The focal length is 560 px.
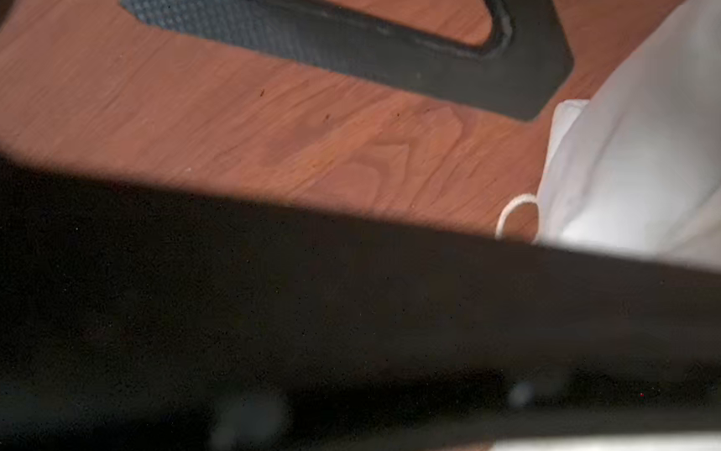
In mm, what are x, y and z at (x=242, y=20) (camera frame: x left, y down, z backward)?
(20, -33, -110)

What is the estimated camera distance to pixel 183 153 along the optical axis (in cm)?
27.2

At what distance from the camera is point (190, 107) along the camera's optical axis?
0.909ft

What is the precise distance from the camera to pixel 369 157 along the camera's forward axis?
23.8cm

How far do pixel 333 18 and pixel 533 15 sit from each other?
37 millimetres

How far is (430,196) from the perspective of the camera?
0.223m

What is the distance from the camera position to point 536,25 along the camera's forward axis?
11.0cm

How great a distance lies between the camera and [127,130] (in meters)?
0.287

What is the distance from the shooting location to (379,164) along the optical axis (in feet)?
0.771

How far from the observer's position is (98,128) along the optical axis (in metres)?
0.293

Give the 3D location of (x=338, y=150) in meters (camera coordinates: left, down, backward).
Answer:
(0.008, -0.027, -0.243)

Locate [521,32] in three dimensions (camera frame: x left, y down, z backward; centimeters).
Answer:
(-3.1, -3.4, -11.0)

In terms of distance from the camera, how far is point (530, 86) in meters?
0.114
